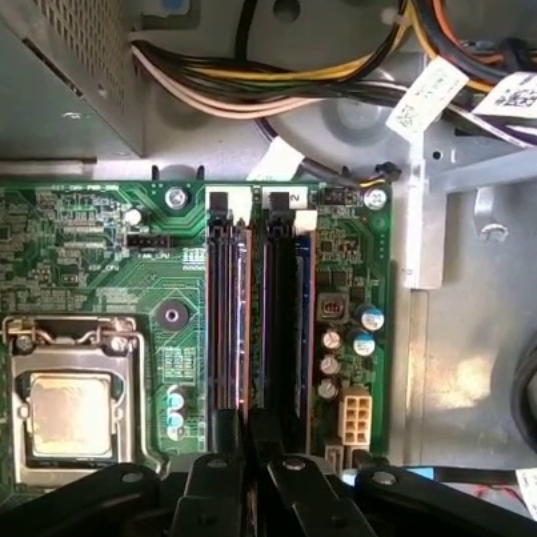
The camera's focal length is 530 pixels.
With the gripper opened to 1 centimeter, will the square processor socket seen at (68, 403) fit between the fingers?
Nope.
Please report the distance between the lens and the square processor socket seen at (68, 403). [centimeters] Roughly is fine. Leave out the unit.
20
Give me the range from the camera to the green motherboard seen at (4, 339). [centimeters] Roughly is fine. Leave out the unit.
19
